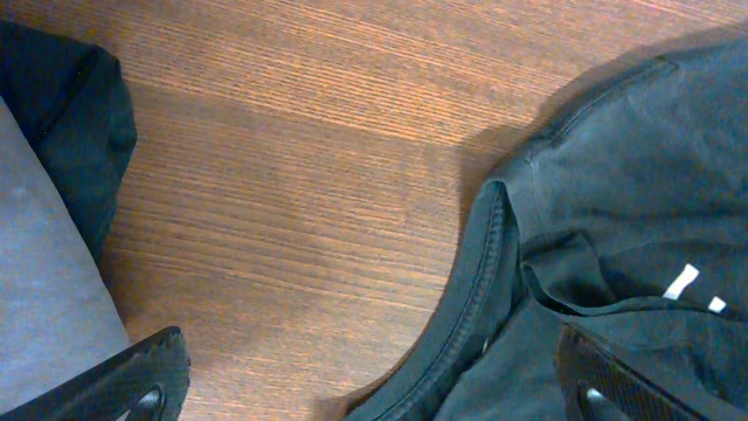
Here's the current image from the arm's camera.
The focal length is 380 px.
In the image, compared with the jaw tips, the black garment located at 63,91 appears higher.
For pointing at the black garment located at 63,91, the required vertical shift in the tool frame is up.
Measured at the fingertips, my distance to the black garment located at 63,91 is 18 cm.
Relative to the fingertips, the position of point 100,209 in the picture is higher.
